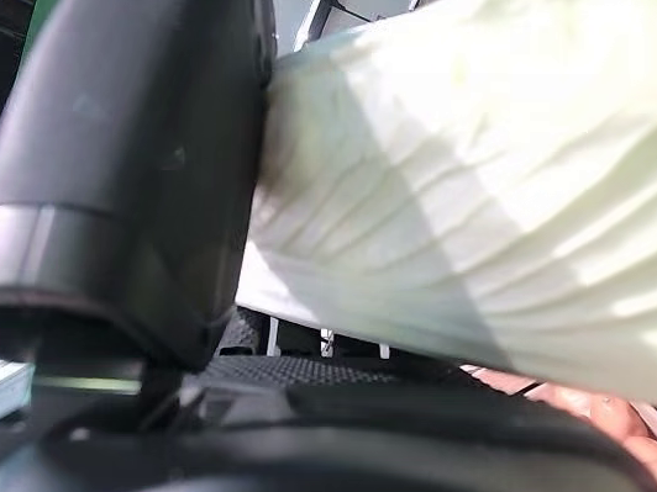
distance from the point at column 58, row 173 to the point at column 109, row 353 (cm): 2.5
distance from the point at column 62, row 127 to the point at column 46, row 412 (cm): 3.9
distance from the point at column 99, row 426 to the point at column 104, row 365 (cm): 0.8
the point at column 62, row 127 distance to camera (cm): 4.9
